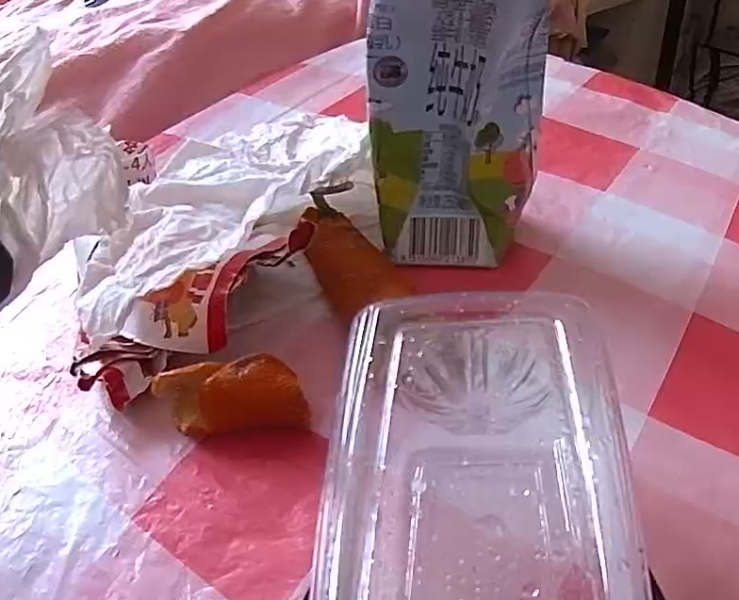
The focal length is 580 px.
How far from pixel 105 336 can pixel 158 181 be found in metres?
0.091

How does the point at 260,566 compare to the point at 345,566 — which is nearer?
the point at 345,566

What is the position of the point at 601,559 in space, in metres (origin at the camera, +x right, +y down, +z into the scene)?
(0.035, 0.039, 0.076)

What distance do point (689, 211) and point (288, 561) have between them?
0.222 metres

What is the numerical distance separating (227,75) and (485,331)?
347mm

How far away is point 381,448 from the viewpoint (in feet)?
0.319

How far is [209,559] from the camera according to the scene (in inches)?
5.71

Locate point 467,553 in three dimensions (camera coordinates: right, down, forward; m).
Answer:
(0.014, 0.038, 0.080)

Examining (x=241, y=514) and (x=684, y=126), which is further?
(x=684, y=126)

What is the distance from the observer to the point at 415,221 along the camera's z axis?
0.213 m

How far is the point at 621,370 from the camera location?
0.175 metres

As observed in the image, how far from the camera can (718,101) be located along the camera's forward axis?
1109mm

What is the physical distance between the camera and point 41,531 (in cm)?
15.8

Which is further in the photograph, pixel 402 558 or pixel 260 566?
pixel 260 566

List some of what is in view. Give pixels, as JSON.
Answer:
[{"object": "clear plastic bottle", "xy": [475, 513]}]

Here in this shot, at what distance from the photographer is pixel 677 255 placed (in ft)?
0.701

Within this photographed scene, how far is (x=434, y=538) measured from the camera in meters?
0.083

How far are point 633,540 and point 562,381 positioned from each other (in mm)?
33
